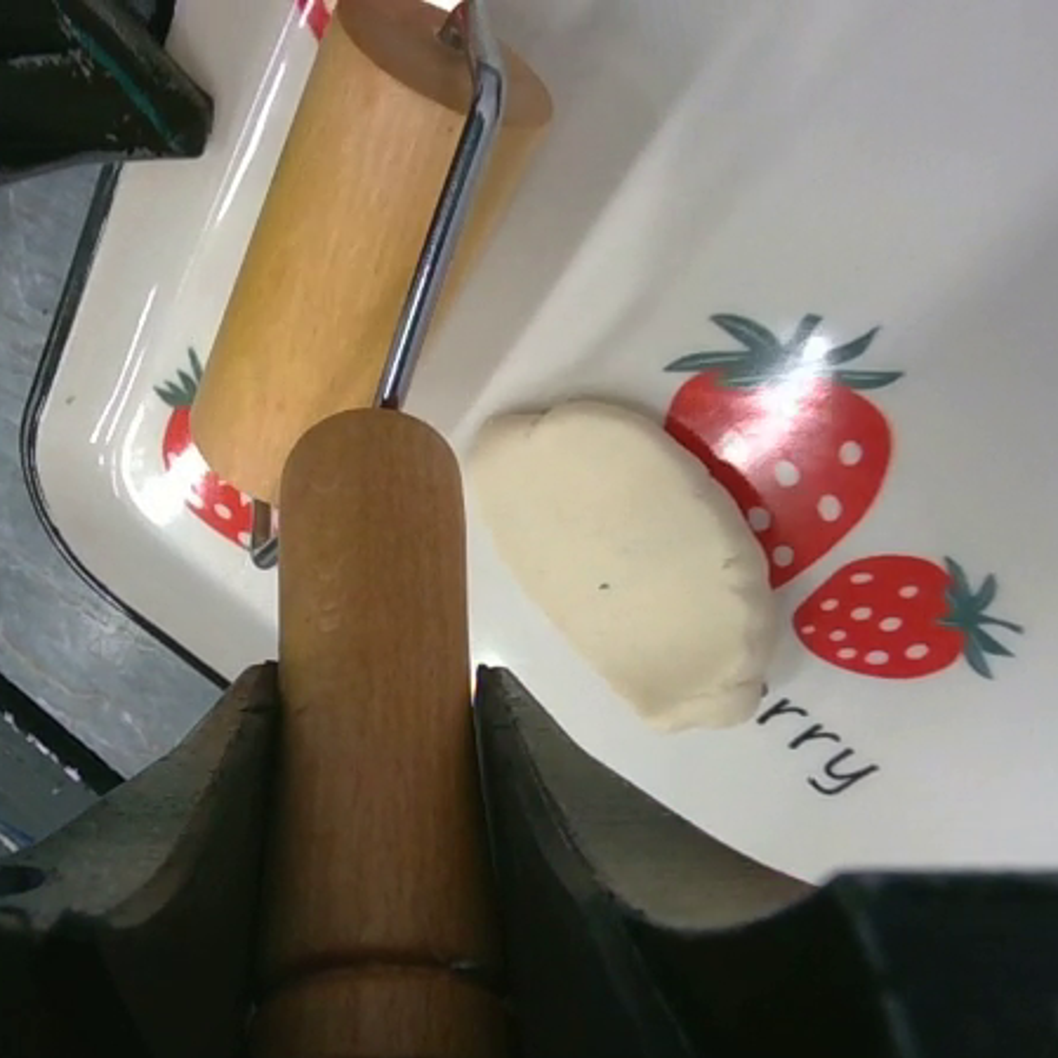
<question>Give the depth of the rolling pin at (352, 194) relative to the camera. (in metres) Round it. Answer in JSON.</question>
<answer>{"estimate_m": 0.17}</answer>
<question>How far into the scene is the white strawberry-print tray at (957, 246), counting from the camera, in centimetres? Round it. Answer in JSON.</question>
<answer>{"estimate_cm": 18}</answer>
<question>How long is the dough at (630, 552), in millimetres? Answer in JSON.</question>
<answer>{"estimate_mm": 84}</answer>
